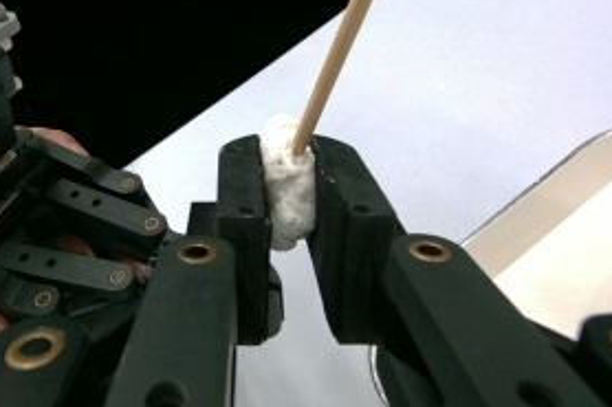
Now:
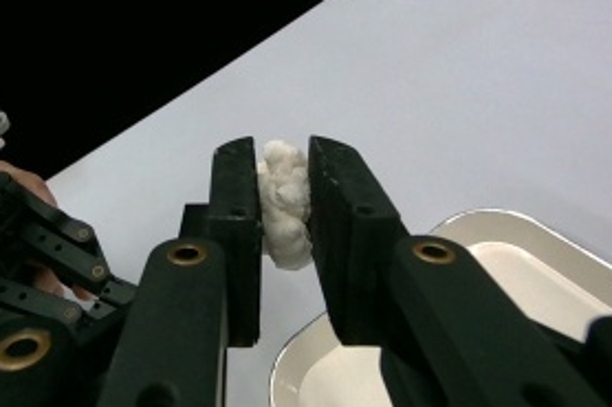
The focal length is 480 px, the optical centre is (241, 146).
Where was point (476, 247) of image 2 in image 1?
out of view
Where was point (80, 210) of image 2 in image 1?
hidden
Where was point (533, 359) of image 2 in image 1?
on the gripper
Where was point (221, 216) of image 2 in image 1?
on the gripper
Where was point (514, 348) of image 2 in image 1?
on the gripper
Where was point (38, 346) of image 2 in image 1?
on the gripper
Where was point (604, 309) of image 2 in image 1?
out of view
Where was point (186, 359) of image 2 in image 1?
on the gripper
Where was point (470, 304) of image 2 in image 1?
on the gripper
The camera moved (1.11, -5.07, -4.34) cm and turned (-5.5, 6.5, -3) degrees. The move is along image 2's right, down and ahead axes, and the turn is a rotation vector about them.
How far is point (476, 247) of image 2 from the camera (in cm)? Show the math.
Match in image 1: out of view, so can't triangulate
Estimated depth: about 24.0 cm
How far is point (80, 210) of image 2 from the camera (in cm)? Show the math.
Match in image 1: hidden, so can't triangulate
Estimated depth: about 43.7 cm
